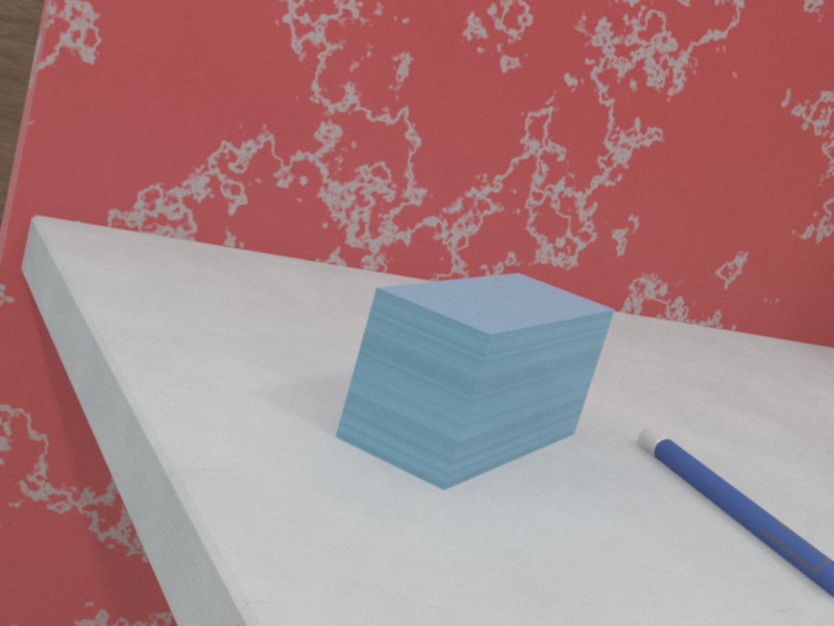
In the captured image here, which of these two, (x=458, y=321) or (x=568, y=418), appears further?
(x=568, y=418)

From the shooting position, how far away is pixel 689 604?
338 millimetres

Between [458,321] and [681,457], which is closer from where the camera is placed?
[458,321]

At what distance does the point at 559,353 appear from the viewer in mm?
417

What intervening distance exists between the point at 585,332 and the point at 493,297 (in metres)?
0.04

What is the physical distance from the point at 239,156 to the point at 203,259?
2.47 inches

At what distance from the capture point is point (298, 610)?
0.896ft

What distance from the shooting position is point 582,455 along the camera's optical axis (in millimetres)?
443

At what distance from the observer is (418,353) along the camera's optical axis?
371 millimetres

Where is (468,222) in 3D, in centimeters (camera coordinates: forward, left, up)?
(67.5, -3.0, 5.2)

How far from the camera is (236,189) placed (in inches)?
23.97

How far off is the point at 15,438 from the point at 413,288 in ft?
1.00

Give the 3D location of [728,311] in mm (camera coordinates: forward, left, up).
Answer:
(783, -210, 1)

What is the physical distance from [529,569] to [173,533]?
100mm

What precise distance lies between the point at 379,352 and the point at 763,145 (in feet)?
1.49

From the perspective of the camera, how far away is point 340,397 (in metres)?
0.43

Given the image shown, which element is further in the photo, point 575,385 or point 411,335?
point 575,385

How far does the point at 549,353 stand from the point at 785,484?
13.9cm

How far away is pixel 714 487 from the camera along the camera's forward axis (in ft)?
1.40

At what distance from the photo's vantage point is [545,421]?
1.410ft

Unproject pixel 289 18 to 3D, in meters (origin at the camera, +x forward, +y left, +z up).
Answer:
(0.591, 0.065, 0.150)
